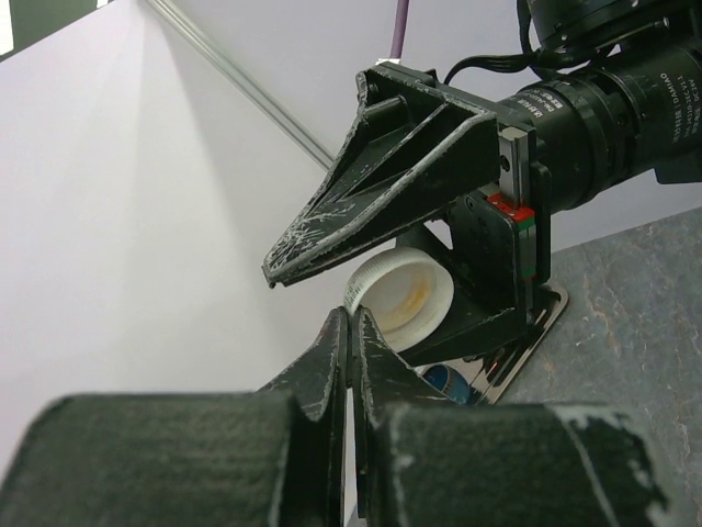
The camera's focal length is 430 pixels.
- Give me the range from the camera to the surface at (9, 388). No need to be exact.
- About 59 centimetres.
- How far does the surface at (487, 278) lie from the point of view of this shot? No need to be exact.
- About 19 centimetres.
- Give the 3D distance separating the surface at (487, 278) and the surface at (349, 36). No need to be exact.
- About 71 centimetres.
- Is the separation between the surface at (600, 96) and the camera under 30 centimetres?
- Yes.
- Distance of the surface at (349, 36) from the lens? No need to be exact.
- About 76 centimetres.
- Checking: how far is the surface at (518, 87) from my camera right now? No need to be exact.
- About 68 centimetres.
- How far is the surface at (505, 290) from me, looking through this camera? No need to be exact.
- About 18 centimetres.
- Find the distance between the surface at (444, 437) and the camera. No need to be exact.
- About 3 centimetres.
